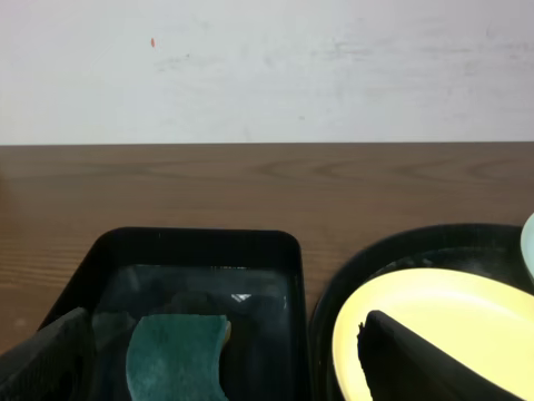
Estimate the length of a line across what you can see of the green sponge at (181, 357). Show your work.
Real size ≈ 6.2 cm
Endpoints: (127, 357), (218, 357)
Size in the image = 218 - 127 = 91 px
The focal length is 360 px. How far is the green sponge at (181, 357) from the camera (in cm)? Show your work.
Depth = focal length · real size / size in the image = 360 · 6.2 / 91 = 24.5 cm
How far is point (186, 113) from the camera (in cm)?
60.1
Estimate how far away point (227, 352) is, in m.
0.275
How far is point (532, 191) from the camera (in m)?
0.446
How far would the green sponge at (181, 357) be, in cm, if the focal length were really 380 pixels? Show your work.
Depth = focal length · real size / size in the image = 380 · 6.2 / 91 = 25.9 cm
